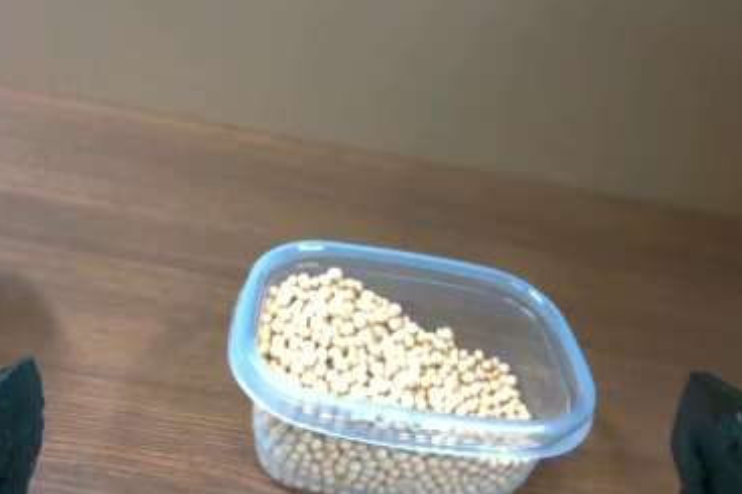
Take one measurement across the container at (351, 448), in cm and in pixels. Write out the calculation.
True span ~ 15.3 cm
Edges: (229, 356), (594, 404)
Span in pixels = sqrt((594 - 229)**2 + (404 - 356)**2) = 368 px
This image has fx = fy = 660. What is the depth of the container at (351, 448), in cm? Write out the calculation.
Depth = focal length * true span / span in pixels = 660 * 15.3 / 368 = 27.4 cm
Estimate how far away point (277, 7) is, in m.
0.581
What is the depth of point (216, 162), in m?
0.555
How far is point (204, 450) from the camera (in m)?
0.301
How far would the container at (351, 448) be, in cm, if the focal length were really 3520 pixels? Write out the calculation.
Depth = focal length * true span / span in pixels = 3520 * 15.3 / 368 = 146.3 cm
